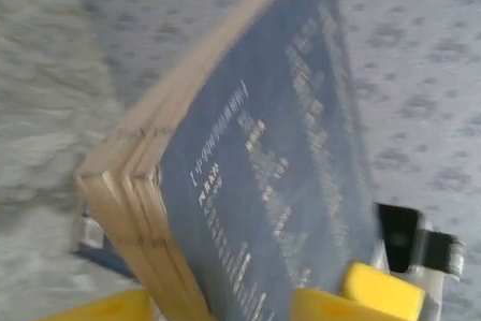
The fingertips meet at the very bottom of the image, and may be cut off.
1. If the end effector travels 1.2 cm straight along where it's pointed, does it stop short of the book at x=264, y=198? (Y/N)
Y
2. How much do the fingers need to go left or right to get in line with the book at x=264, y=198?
Right 1.1 cm
